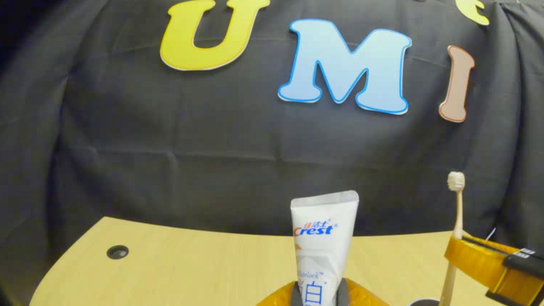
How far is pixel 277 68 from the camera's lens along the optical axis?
0.673 metres

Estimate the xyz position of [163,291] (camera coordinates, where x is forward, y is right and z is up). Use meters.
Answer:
(0.327, -0.225, -0.279)

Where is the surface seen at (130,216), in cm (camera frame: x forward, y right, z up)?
(72.2, -55.2, -23.7)

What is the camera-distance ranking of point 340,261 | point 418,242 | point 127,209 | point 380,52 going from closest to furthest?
point 340,261 < point 418,242 < point 380,52 < point 127,209

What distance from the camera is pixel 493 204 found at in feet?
2.207

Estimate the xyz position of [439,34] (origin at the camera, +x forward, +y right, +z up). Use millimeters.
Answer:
(595, 587, 562)

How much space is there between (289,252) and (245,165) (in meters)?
0.320

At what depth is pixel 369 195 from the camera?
702 mm

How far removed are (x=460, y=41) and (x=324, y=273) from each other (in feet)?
3.435

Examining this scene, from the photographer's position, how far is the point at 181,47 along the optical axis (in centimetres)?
67.3

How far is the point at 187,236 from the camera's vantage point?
0.552m

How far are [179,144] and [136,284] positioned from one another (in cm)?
48.0

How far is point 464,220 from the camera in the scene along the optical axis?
0.694 meters

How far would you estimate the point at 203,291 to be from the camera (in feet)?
1.148

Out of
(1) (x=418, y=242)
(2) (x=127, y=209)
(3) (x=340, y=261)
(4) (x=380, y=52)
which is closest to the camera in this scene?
(3) (x=340, y=261)

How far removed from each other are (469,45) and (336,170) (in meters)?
0.842

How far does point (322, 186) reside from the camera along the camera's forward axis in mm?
703

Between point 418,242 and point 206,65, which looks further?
point 206,65

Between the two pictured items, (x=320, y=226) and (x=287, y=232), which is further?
(x=287, y=232)

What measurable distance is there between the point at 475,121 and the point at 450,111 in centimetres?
14.8

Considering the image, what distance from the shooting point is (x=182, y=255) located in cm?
46.3

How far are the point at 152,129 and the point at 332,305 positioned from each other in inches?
29.88

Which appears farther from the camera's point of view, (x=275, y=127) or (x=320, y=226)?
(x=275, y=127)
